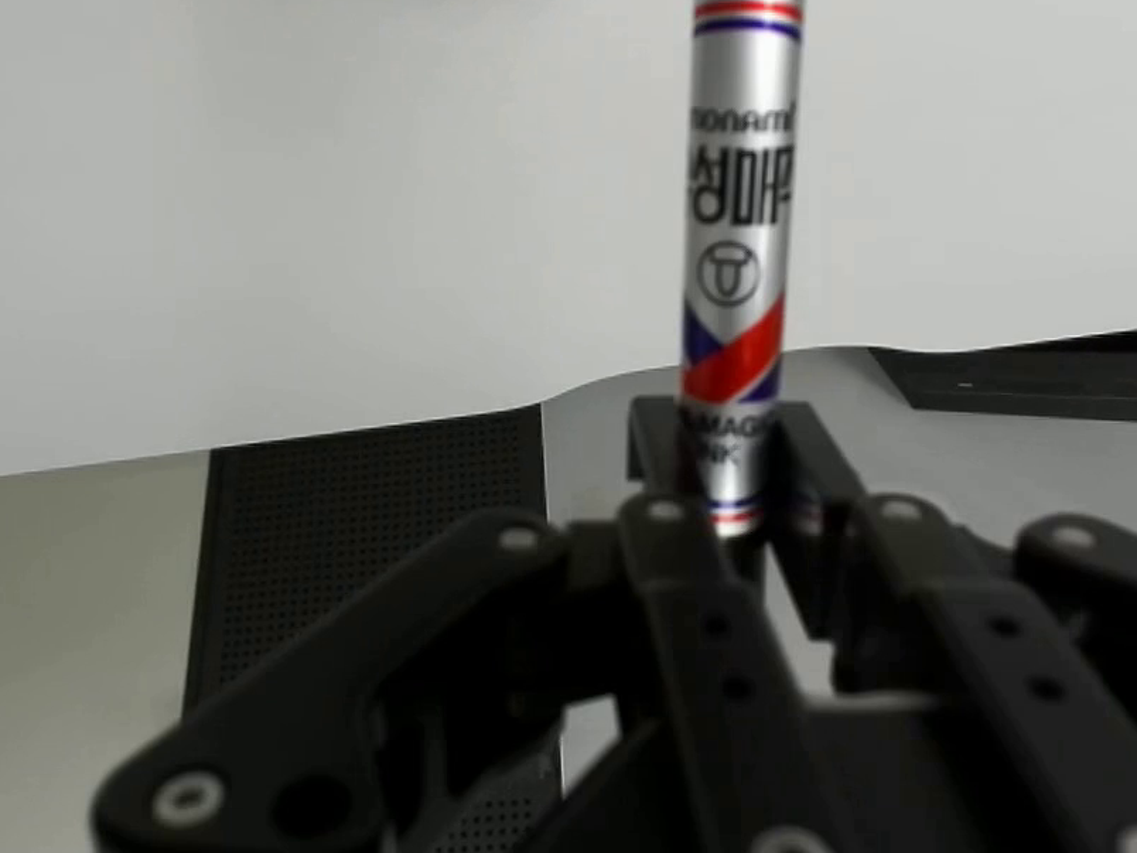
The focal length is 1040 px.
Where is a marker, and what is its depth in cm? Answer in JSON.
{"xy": [729, 186], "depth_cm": 14.7}
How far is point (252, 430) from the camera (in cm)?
65.4
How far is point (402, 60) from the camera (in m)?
0.38
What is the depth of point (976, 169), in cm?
45.4
